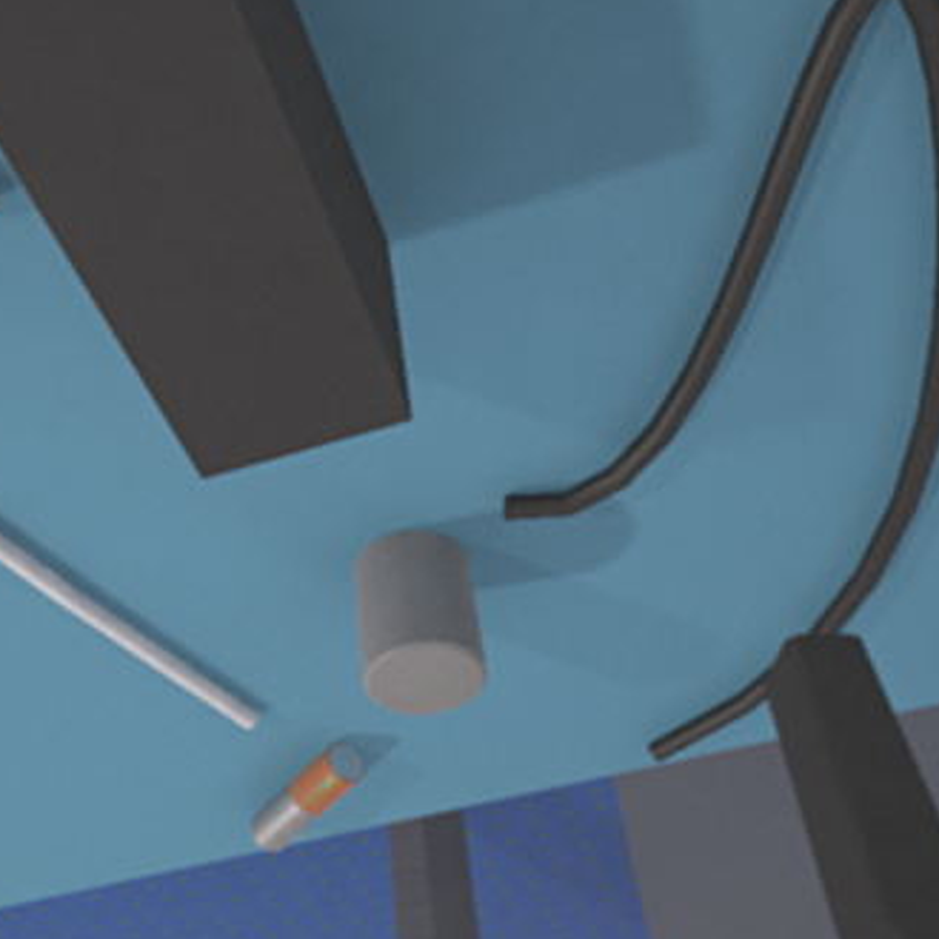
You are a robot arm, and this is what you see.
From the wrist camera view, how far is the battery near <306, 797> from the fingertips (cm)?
30.7 centimeters
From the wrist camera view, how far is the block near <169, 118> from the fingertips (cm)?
10.0 centimeters
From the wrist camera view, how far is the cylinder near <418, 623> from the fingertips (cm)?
20.3 centimeters
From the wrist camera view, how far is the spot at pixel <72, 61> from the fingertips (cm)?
10.3 centimeters
